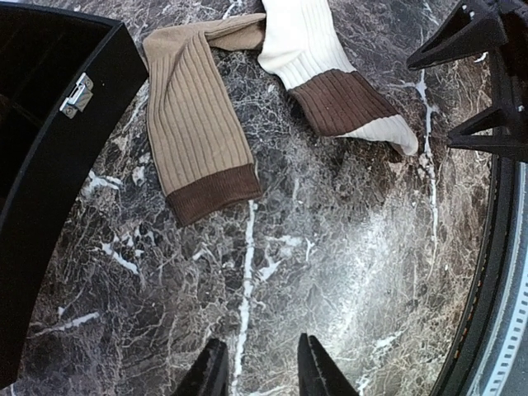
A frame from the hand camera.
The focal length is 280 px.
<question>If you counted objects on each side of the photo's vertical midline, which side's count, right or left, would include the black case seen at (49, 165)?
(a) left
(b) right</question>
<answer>a</answer>
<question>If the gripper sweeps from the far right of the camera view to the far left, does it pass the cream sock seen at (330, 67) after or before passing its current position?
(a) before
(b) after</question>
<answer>a</answer>
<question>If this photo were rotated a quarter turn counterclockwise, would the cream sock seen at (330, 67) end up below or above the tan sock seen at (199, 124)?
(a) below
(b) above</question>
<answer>b</answer>
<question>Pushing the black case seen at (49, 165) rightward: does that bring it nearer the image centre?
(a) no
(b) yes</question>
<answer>b</answer>
